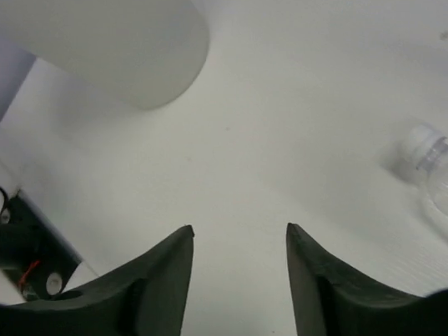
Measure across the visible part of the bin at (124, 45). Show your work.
Actual size ≈ 19.8 cm
Edge pixels: (25, 48), (208, 48)
Apparent size = 208 - 25 = 183 px
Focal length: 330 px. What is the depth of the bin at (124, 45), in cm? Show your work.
Depth = focal length * actual size / apparent size = 330 * 19.8 / 183 = 35.7 cm
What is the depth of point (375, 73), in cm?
32.7
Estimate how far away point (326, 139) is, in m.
0.333
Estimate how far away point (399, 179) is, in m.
0.296
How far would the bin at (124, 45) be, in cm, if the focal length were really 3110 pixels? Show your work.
Depth = focal length * actual size / apparent size = 3110 * 19.8 / 183 = 336.5 cm
